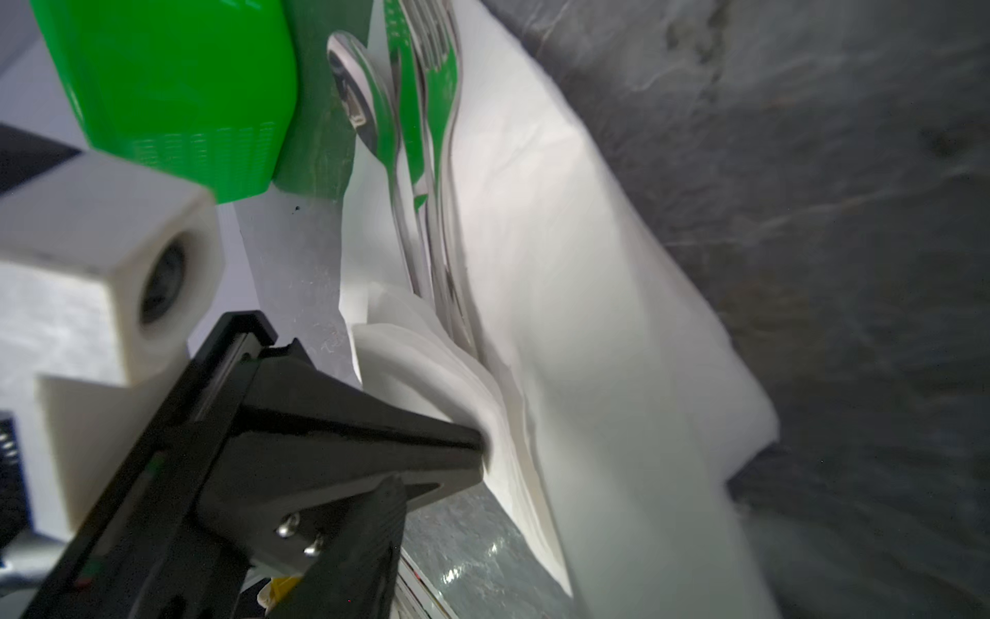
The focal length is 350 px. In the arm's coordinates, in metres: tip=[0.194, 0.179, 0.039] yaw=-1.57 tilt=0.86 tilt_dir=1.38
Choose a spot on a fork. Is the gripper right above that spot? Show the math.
Fork: at (431, 20)
Spot straight below the gripper: (561, 445)
Offset right in the picture ≈ -0.049 m
Offset up in the picture ≈ 0.118 m
Picture right, in the arm's axes = (cos(yaw), sin(yaw)) = (cos(-1.57), sin(-1.57)) = (0.001, -1.000)
Picture up, in the arm's axes = (-sin(yaw), cos(yaw)) = (1.000, 0.001)
Move = offset right · picture right + offset up · picture up = -0.049 · (0.001, -1.000) + 0.118 · (1.000, 0.001) = (0.118, 0.049) m
Goal = tip + move = (0.194, 0.179) + (0.118, 0.049) = (0.312, 0.228) m
Length of the move = √(0.118² + 0.049²) = 0.128 m
Lined up (within 0.02 m)? 0.128 ≥ 0.02, so no
